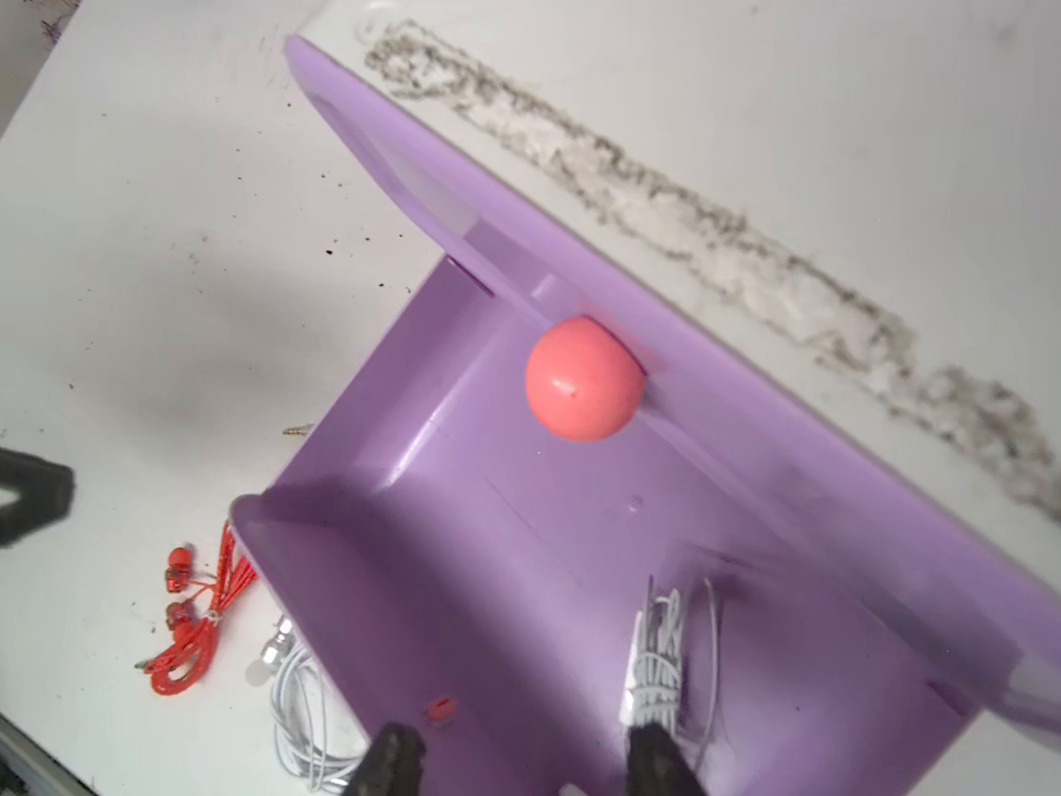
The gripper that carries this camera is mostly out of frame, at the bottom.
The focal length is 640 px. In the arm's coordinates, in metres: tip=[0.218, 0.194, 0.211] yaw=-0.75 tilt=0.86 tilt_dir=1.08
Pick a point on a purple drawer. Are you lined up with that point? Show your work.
Purple drawer: at (477, 540)
Where the gripper would land if it went straight down: (629, 700)
Gap right in the image ≈ -0.059 m
Gap up in the image ≈ 0.053 m
Image right, in the arm's axes = (cos(yaw), sin(yaw)) = (cos(-0.75), sin(-0.75)) = (0.732, -0.682)
Image up, in the arm's axes = (-sin(yaw), cos(yaw)) = (0.682, 0.732)
Move = gap right × image right + gap up × image up = -0.059 × (0.732, -0.682) + 0.053 × (0.682, 0.732) = (-0.007, 0.079) m
Target = tip + move = (0.218, 0.194) + (-0.007, 0.079) = (0.211, 0.273) m
Length of the move = √((-0.007)² + 0.079²) = 0.079 m
Lined up (within 0.02 m)? 0.079 ≥ 0.02, so no
